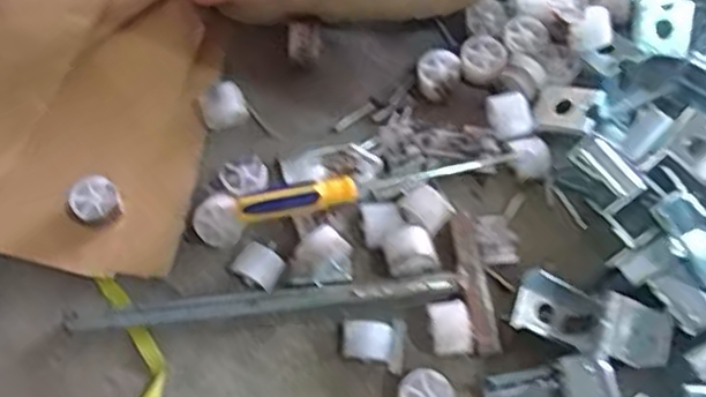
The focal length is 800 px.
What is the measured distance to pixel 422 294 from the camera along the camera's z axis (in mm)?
584

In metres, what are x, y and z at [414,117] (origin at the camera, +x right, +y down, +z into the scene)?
(0.050, -0.066, 0.652)

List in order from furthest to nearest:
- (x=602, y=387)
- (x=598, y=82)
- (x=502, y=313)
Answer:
(x=598, y=82), (x=502, y=313), (x=602, y=387)

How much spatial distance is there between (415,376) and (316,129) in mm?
217

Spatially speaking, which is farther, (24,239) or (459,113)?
(459,113)

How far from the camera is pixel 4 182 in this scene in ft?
1.946

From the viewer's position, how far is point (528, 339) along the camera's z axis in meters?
0.571

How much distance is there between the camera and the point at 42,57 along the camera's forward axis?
63.4 cm

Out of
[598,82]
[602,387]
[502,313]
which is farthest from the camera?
[598,82]

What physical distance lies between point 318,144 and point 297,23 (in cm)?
10.4

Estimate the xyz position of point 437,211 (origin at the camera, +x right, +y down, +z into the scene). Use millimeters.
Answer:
(62, 10, 592)

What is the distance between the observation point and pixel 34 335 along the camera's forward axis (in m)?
0.580

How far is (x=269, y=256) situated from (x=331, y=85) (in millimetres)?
167

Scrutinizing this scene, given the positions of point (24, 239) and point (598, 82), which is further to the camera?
point (598, 82)

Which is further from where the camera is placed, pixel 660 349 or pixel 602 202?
pixel 602 202

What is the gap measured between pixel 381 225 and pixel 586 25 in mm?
237

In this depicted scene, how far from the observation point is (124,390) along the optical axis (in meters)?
0.568

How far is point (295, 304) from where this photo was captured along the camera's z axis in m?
0.581

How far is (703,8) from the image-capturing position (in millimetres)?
683

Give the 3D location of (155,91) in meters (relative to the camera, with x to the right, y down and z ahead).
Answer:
(-0.161, -0.087, 0.643)

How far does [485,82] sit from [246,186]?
0.217m

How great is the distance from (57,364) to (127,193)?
0.441ft

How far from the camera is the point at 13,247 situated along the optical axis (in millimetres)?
585
